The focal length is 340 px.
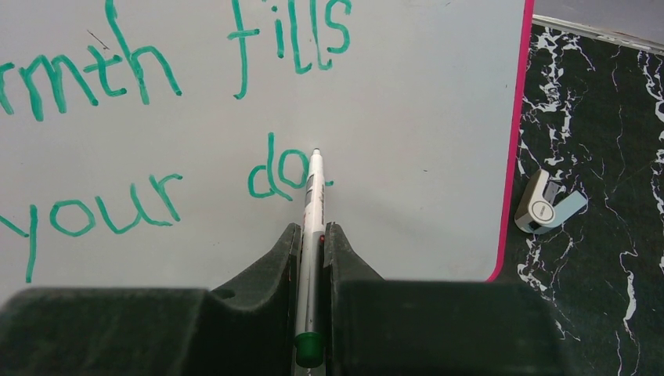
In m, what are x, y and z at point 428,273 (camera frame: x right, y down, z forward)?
(0.076, 0.064, 0.266)

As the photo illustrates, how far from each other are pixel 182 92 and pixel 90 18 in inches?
1.99

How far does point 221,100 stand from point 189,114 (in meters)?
0.02

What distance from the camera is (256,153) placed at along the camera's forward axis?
0.20 metres

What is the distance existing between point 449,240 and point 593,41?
417mm

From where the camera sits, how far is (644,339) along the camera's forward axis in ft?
0.97

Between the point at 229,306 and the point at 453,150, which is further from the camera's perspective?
the point at 453,150

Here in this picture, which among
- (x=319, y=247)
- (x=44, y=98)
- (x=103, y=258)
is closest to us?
(x=319, y=247)

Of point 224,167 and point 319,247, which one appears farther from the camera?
point 224,167

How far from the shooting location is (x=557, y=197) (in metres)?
0.35

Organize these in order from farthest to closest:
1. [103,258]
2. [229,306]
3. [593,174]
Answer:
[593,174], [103,258], [229,306]

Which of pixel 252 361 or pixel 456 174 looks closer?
pixel 252 361

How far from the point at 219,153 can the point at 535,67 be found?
0.43m

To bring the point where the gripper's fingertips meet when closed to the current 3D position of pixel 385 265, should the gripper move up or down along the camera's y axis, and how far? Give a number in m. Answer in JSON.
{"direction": "down", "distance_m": 0.037}

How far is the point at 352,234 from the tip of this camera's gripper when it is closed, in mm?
91

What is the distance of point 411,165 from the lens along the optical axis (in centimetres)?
22.3

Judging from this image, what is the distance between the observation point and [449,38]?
0.19 meters

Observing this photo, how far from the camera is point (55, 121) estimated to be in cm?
17.6

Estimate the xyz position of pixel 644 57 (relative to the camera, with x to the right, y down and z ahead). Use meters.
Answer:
(0.415, -0.179, 0.448)

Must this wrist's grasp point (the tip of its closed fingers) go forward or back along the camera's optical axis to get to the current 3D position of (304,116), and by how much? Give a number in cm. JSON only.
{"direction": "forward", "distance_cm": 4.7}

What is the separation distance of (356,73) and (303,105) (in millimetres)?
35

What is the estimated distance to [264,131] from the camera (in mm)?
195

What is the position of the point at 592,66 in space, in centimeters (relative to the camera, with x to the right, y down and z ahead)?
(34.0, -16.3, 43.9)

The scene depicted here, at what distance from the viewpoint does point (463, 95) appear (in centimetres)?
20.9

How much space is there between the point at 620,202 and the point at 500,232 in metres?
0.20

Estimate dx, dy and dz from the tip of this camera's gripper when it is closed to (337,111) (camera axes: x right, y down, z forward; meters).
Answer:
(0.010, -0.064, 0.049)

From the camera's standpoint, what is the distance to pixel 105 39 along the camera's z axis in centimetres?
16.3
